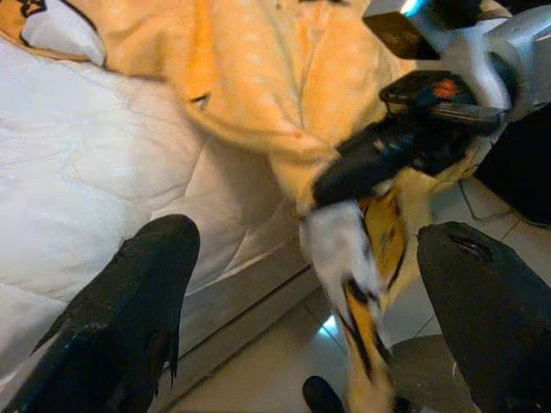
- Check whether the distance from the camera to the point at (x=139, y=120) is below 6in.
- No.
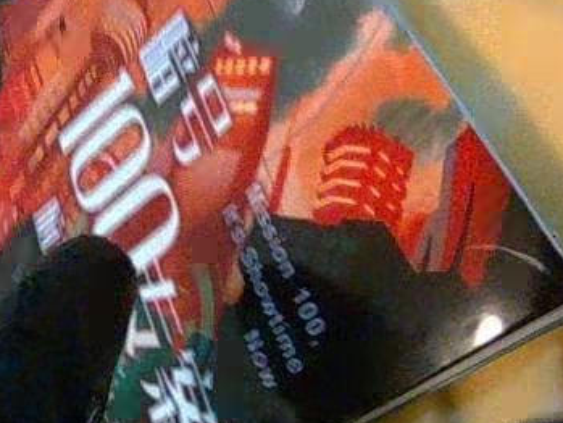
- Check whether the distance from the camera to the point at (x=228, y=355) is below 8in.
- Yes.
